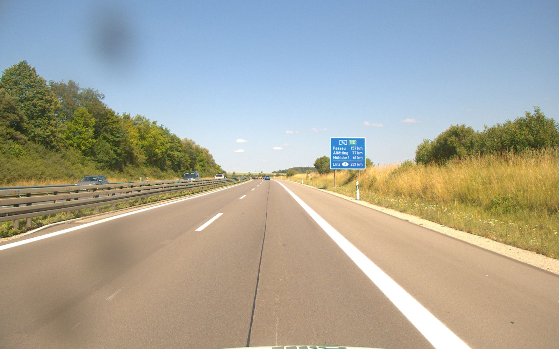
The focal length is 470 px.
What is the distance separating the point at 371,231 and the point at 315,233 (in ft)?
4.90

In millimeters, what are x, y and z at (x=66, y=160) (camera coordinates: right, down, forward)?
(-28527, -1373, 61552)

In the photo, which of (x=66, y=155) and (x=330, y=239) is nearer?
(x=330, y=239)

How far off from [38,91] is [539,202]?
58.4 metres

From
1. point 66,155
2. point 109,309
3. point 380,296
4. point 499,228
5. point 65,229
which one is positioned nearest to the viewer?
point 109,309

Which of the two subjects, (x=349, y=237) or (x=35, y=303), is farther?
(x=349, y=237)

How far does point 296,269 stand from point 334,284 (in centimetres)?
119

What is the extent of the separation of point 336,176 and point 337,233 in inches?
1912

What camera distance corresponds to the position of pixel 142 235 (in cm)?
1189

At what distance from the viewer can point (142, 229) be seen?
13046mm

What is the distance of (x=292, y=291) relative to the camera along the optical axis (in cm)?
606

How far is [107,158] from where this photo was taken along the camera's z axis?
72.0 meters

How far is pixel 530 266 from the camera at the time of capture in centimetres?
783

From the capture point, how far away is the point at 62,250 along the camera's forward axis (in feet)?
31.4

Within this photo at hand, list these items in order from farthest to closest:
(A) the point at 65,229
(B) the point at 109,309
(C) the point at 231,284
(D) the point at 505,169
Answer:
(D) the point at 505,169 > (A) the point at 65,229 > (C) the point at 231,284 > (B) the point at 109,309

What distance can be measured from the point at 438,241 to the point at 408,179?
17.6m

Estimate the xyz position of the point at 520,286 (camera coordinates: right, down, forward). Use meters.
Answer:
(3.20, 1.48, 6.36)

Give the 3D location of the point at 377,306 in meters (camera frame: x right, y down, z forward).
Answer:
(1.10, 1.51, 5.53)

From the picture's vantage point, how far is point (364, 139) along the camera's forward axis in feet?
153

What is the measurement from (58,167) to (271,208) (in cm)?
4279

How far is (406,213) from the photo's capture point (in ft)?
60.0

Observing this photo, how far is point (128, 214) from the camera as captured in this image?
18.2 m

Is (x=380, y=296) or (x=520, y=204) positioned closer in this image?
(x=380, y=296)
